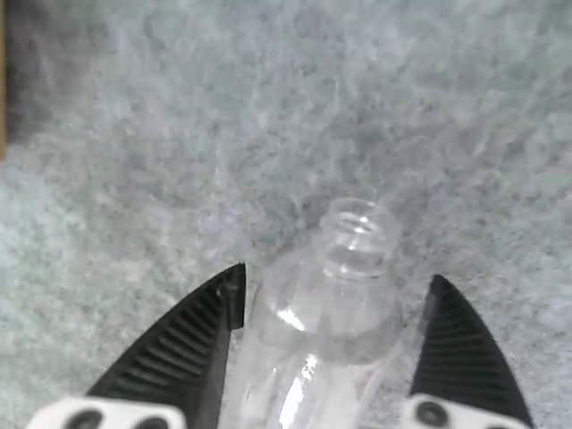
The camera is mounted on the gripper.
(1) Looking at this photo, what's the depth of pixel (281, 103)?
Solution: ~11.0 centimeters
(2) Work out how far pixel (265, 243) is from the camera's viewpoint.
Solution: ~13.1 centimeters
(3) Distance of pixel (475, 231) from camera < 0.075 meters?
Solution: nope
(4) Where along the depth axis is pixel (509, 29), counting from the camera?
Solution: ~9.8 centimeters
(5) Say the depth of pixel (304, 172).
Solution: ~11.9 centimeters
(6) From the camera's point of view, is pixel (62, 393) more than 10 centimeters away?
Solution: yep
